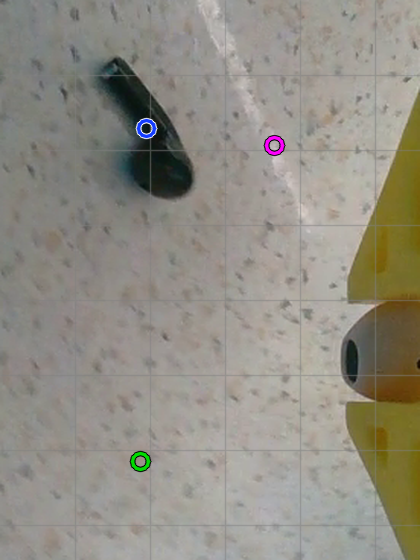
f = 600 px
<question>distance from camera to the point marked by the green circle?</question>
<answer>164mm</answer>
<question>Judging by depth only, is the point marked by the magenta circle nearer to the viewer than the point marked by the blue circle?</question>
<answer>no</answer>
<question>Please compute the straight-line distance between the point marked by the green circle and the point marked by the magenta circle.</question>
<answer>94mm</answer>
